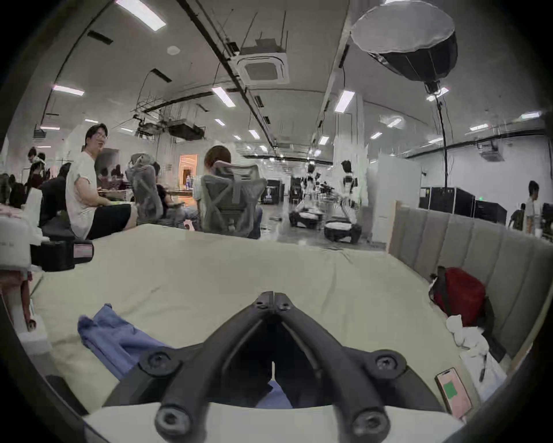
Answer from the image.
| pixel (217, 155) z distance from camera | 111 cm |
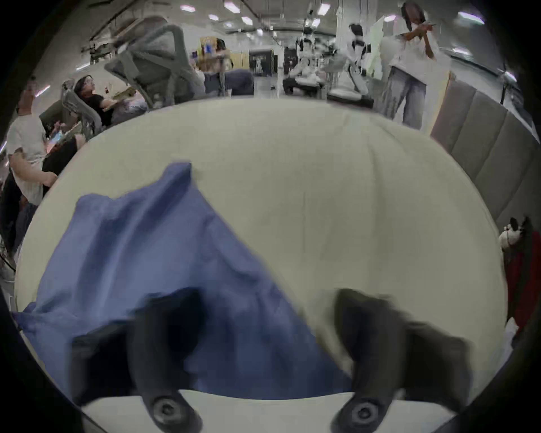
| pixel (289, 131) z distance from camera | 26 cm |
